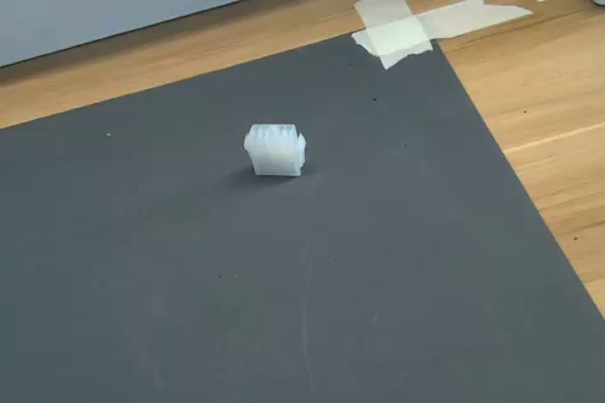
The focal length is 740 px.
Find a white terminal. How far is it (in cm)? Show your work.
Pixel: (277, 150)
Edge pixels: (245, 150), (305, 150)
Size in pixels = 305 − 245 = 60 px
Physical size ≈ 3.1 cm
Depth = focal length × physical size ÷ size in pixels = 740 × 3.1 ÷ 60 = 38.2 cm
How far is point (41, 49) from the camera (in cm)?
48.0
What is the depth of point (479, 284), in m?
0.315
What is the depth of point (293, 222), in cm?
35.7
